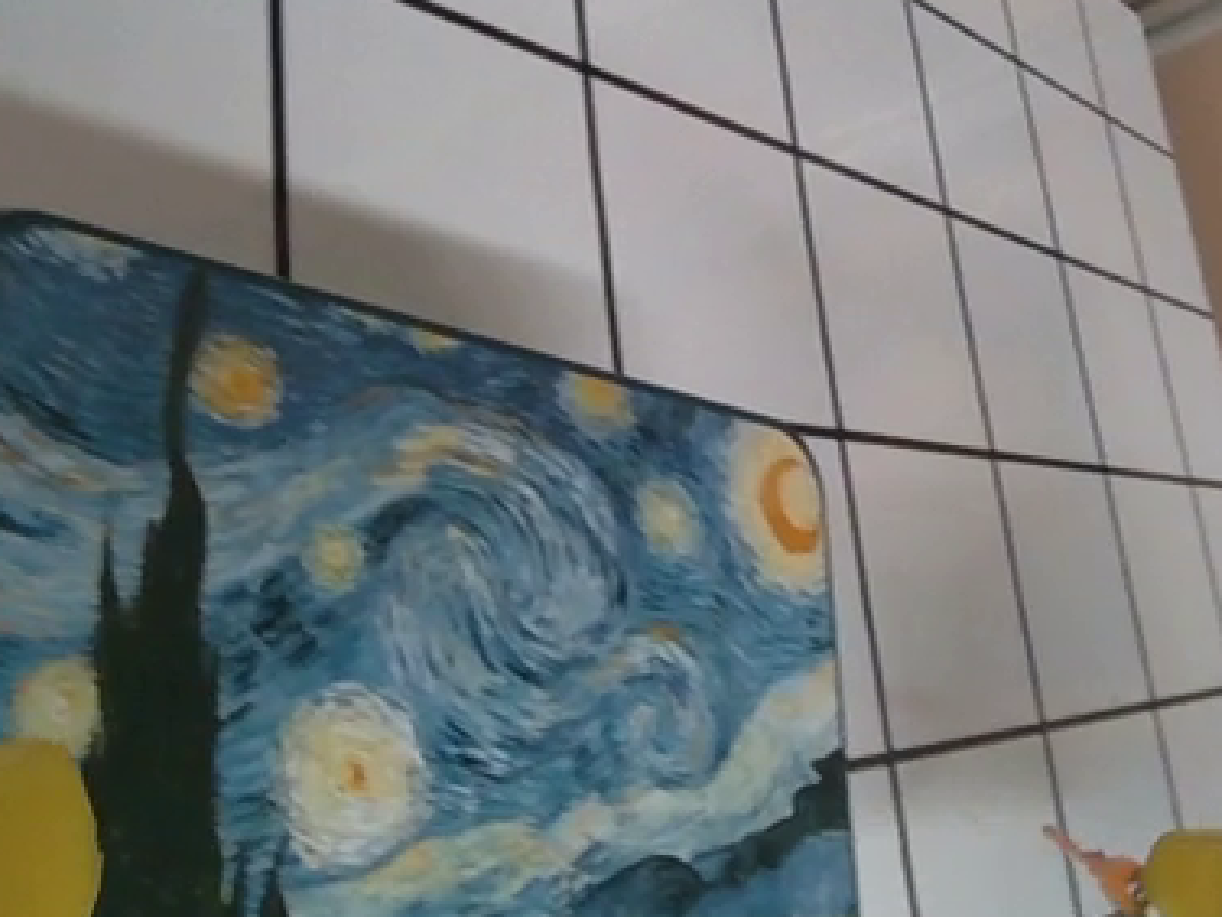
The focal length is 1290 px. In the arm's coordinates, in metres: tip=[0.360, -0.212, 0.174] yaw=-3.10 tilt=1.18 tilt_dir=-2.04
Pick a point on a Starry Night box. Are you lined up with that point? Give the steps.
Starry Night box: at (427, 635)
Where the gripper would land if it went straight down: (124, 869)
Offset right in the image: about 0.037 m
Offset up in the image: about 0.033 m
Image right, in the arm's axes = (cos(yaw), sin(yaw)) = (cos(-3.10), sin(-3.10)) = (-0.999, -0.042)
Image up, in the arm's axes = (-sin(yaw), cos(yaw)) = (0.042, -0.999)
Move = offset right * image right + offset up * image up = 0.037 * (-0.999, -0.042) + 0.033 * (0.042, -0.999) = (-0.036, -0.035) m
New position = tip + move = (0.360, -0.212) + (-0.036, -0.035) = (0.324, -0.247) m
Distance to move = sqrt((-0.036)^2 + (-0.035)^2) = 0.050 m
Lined up (within 0.02 m)? 0.050 >= 0.02, so no
